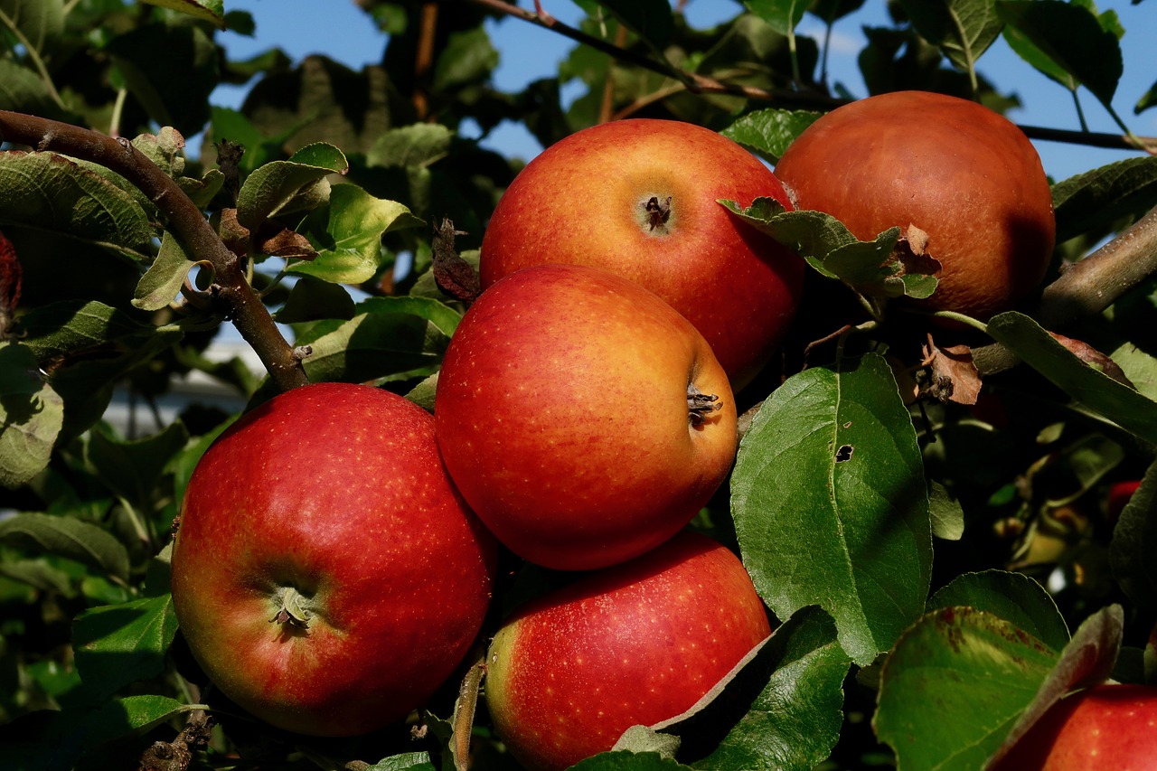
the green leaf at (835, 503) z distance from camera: 0.339 meters
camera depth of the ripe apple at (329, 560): 0.326 meters
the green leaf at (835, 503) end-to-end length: 0.068 meters
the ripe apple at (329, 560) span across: 0.073 meters
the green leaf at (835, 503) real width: 0.044 meters
